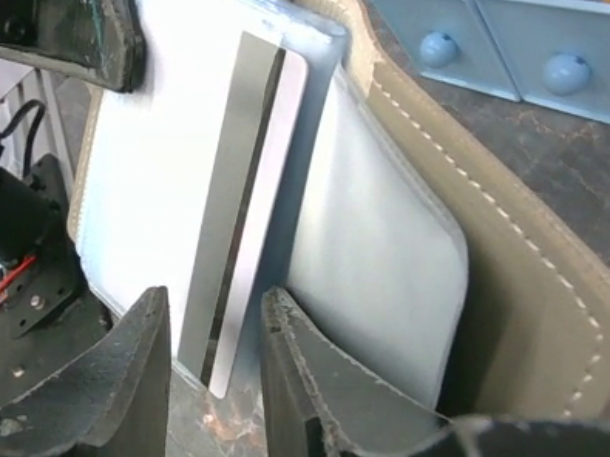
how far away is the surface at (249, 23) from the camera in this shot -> Depth: 12.8cm.
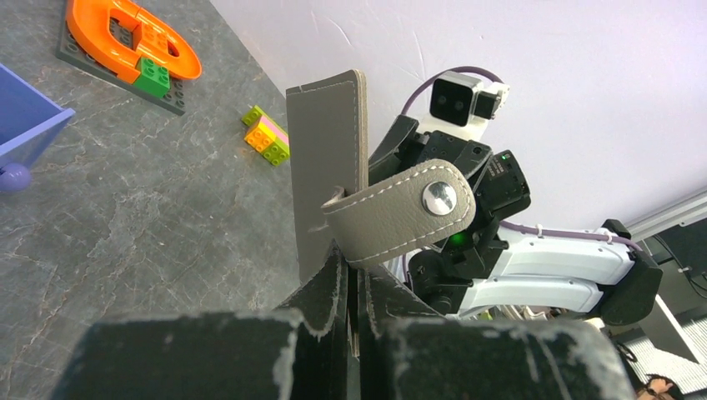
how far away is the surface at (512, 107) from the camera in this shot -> Depth: 68.8cm.
